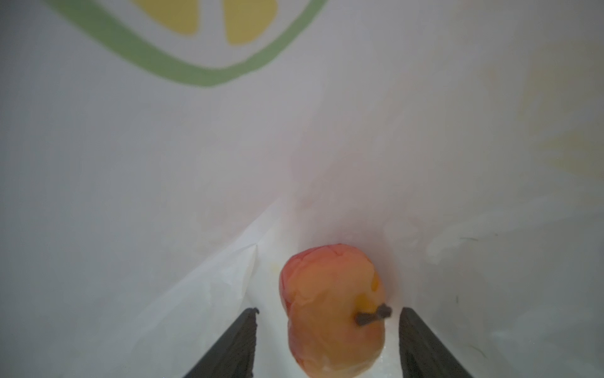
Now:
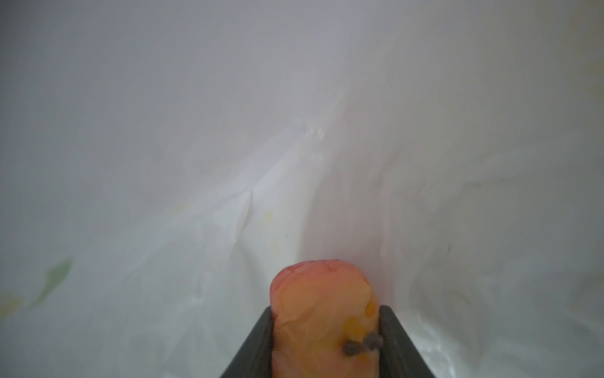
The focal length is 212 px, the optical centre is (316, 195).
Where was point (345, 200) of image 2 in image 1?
[332, 233]
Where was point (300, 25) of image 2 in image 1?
[285, 86]
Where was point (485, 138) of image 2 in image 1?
[437, 179]
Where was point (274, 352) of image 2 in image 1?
moved
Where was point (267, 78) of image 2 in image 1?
[260, 128]
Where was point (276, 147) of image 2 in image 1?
[270, 187]
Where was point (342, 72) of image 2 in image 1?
[320, 125]
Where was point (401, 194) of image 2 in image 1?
[377, 227]
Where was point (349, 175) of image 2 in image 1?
[333, 211]
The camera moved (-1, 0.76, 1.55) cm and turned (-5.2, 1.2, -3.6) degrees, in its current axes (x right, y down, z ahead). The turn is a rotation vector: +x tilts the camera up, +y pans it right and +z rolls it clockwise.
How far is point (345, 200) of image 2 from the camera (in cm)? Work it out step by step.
In image 1: (332, 233)
Lens distortion: small
With the camera's turn undone = (332, 233) rotated by (5.2, -1.2, 3.6) degrees = (326, 214)
Parallax in x = 326 - 345 = -19 px
Pixels from centre = 326 - 316 = 10 px
Depth = (focal length * move right - pixels from centre * move ahead) / parallax = (212 * (-1) - 10 * 1.55) / (-19) = (-212 - 15.5) / (-19) = -227.5 / (-19) = 12.0 cm
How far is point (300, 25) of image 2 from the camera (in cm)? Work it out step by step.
In image 1: (285, 86)
Lens distortion: small, but non-square pixels can throw off triangulation
Estimated depth ~ 11.8 cm
